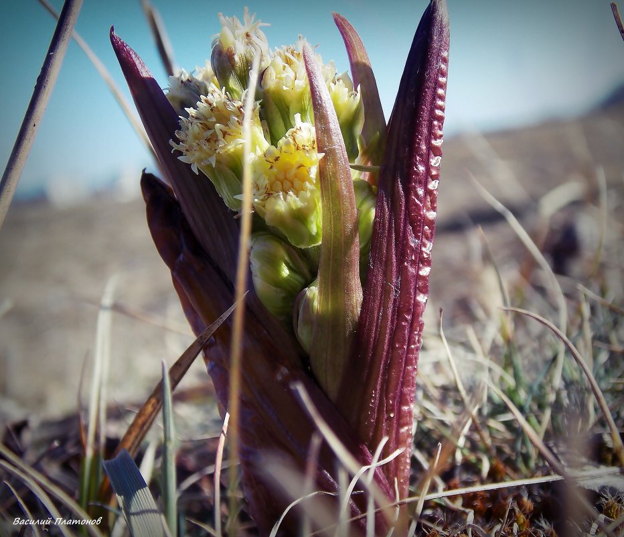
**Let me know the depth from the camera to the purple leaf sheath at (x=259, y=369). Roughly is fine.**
0.08 metres

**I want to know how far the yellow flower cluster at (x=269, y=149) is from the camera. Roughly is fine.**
0.08 metres

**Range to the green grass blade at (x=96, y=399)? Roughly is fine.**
0.12 metres

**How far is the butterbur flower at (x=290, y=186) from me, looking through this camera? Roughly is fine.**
0.08 metres

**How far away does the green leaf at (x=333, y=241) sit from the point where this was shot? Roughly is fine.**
0.08 metres

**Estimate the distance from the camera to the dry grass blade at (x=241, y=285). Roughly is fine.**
0.07 metres

